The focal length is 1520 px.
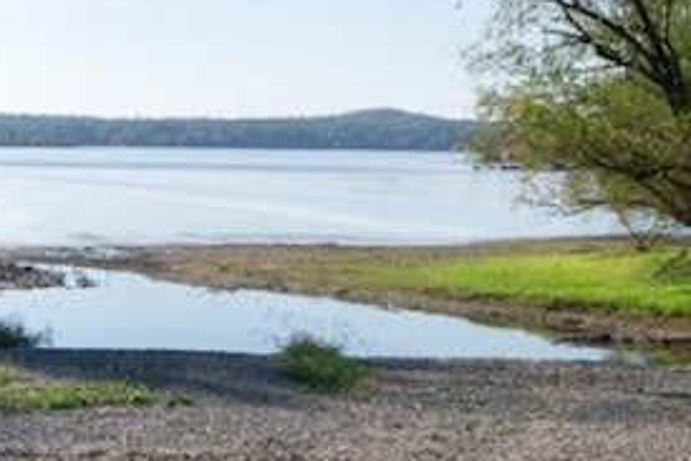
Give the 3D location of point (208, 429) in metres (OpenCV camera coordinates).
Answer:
(-1.17, 1.69, 12.88)

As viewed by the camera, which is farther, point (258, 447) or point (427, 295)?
point (427, 295)

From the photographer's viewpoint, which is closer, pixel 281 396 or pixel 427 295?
pixel 281 396

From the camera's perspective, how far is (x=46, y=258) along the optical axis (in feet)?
151

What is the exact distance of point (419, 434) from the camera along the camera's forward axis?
43.3 ft

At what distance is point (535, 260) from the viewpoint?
4078cm

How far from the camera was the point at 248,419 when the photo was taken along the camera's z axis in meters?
13.7

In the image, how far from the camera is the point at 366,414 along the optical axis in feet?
47.7

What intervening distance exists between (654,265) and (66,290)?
13.9 meters

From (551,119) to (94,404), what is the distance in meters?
22.1

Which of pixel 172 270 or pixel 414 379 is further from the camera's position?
pixel 172 270

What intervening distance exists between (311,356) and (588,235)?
141 feet

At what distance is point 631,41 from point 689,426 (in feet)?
72.5

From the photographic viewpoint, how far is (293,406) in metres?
14.9

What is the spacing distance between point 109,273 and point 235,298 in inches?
298

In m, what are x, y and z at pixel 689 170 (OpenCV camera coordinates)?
(7.62, -1.36, 34.49)

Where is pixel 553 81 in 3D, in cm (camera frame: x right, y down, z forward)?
(486, -349, 3605)

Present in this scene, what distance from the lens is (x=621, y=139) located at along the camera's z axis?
34.8 metres

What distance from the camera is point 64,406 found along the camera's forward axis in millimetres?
13986

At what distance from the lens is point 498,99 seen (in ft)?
119

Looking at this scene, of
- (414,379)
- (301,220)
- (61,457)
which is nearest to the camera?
(61,457)

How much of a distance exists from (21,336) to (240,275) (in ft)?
67.3

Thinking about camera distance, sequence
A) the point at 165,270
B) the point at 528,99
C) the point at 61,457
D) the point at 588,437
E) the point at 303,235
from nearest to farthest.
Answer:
the point at 61,457 < the point at 588,437 < the point at 528,99 < the point at 165,270 < the point at 303,235
